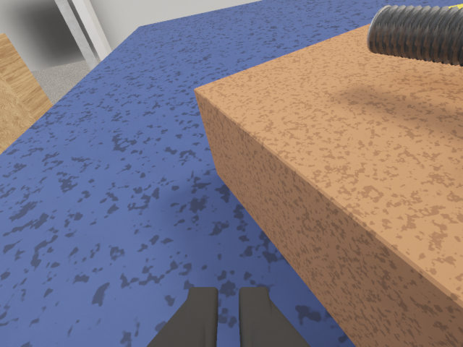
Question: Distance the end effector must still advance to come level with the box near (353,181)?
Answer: approx. 0.7 centimetres

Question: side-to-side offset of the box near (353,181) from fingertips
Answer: right: 4.1 centimetres

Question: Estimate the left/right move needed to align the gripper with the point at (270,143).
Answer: right: 1.8 centimetres

